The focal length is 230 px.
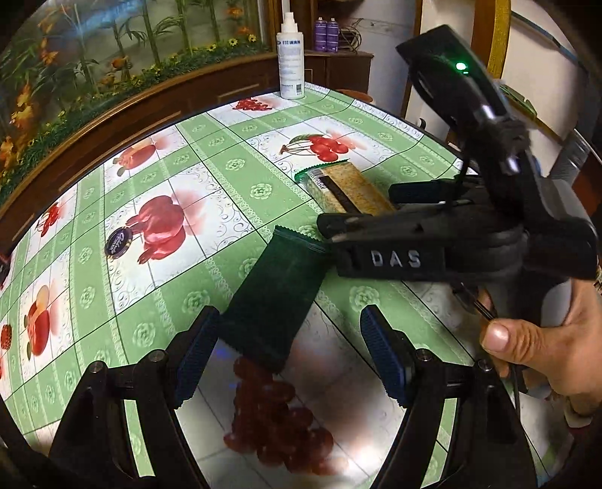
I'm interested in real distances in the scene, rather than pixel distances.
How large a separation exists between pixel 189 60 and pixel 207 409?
1.196 metres

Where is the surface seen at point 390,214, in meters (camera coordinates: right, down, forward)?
(0.049, -0.016, 0.105)

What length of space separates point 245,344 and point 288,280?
2.04 inches

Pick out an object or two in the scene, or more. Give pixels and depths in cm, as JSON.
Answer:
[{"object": "cracker packet", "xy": [350, 187], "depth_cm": 18.9}, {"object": "small round dark snack", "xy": [119, 242], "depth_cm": 19.1}, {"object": "fruit-print tablecloth", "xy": [233, 164], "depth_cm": 24.8}, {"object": "dark green snack packet", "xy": [274, 297], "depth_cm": 15.0}]

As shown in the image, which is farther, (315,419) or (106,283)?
(106,283)

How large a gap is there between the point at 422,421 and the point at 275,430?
0.097m

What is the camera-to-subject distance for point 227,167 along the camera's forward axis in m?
0.247

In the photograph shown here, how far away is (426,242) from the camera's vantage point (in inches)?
3.01

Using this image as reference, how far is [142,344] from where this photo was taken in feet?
0.445

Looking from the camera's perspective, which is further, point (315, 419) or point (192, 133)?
point (192, 133)

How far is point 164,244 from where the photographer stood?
7.38 inches

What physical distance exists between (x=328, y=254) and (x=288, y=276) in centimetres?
3.4

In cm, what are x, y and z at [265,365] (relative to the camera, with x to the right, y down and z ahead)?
(-1.5, 7.2, 12.9)

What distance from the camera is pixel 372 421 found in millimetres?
105

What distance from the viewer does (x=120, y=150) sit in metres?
0.303

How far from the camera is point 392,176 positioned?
0.756 ft

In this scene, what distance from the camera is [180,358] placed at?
0.073m

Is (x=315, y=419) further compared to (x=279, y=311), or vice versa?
(x=279, y=311)
